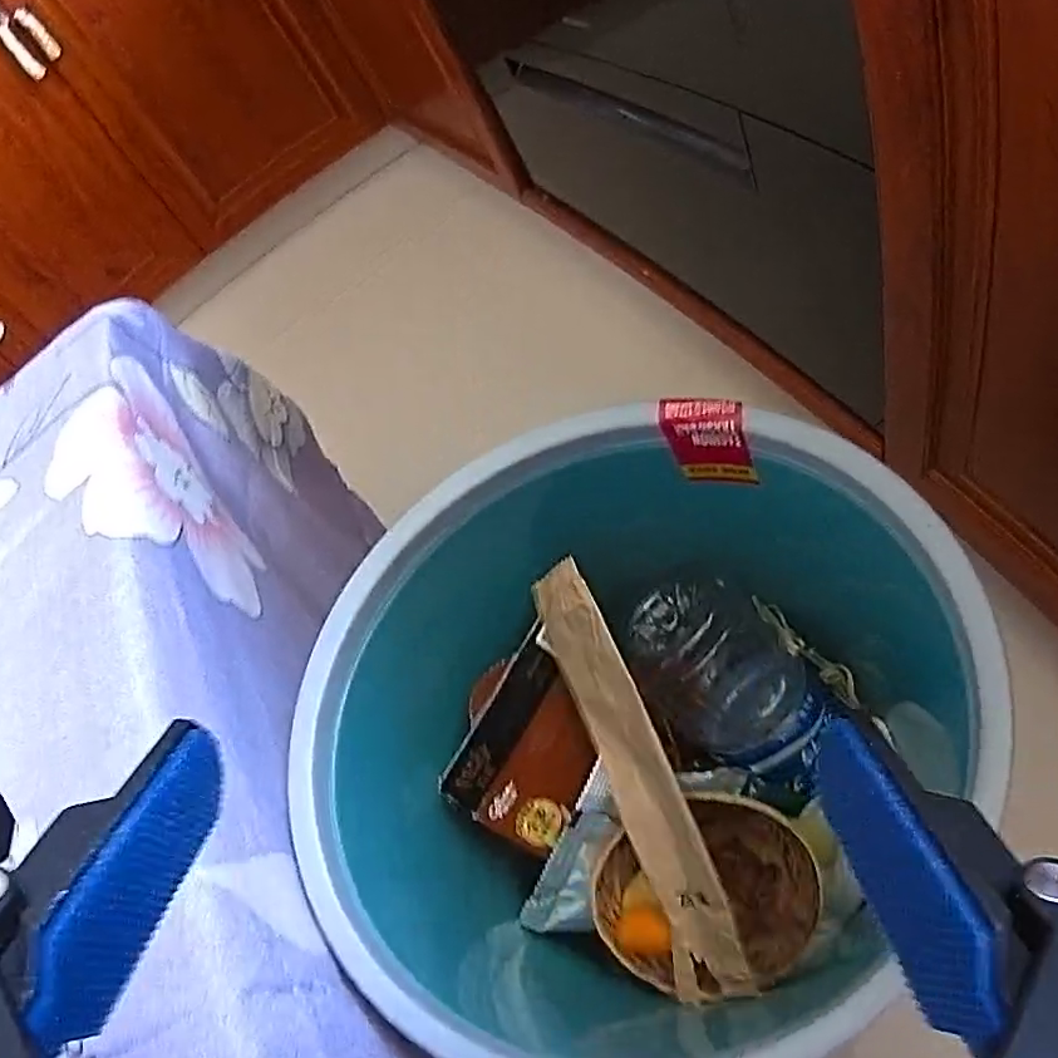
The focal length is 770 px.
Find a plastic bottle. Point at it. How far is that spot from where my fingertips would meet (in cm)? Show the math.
Where the fingertips would meet: pixel (527, 725), depth ≈ 12.9 cm
Plastic bottle: pixel (702, 648), depth ≈ 32.7 cm
Forward = object depth - fingertip depth = 32.7 - 12.9 = 19.8 cm
Right of the fingertips ≈ 7.8 cm
Down from the fingertips ≈ 2.2 cm
Total distance = √(forward² + right² + down²) = √(19.8² + 7.8² + 2.2²) = 21.4 cm
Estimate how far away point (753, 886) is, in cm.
29.9
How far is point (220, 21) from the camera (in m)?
1.014
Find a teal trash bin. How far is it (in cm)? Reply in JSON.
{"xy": [416, 897], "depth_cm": 25.8}
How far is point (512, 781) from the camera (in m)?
0.318
